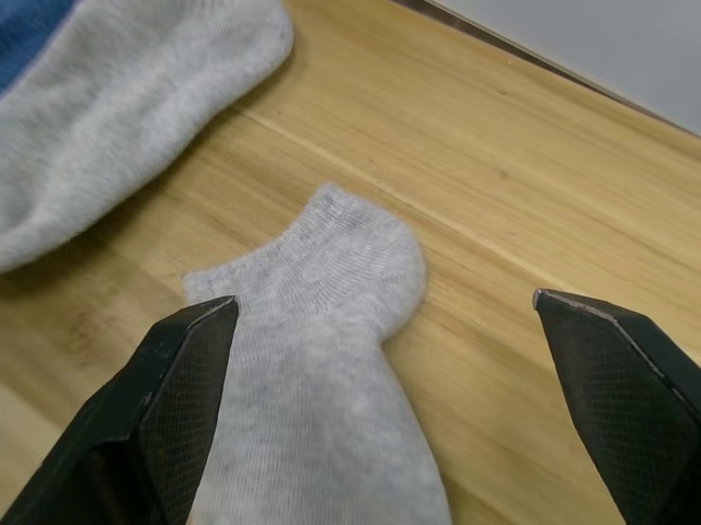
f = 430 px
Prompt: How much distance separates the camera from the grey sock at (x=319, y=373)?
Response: 0.170m

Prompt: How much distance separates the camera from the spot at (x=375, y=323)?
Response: 0.182m

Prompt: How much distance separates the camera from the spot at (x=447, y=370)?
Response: 0.182m

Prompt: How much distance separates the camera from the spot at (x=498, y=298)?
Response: 0.196m

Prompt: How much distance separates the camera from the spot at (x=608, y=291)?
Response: 0.198m

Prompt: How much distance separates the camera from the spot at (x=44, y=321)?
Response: 0.185m

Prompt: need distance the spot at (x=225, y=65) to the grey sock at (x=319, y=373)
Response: 0.175m

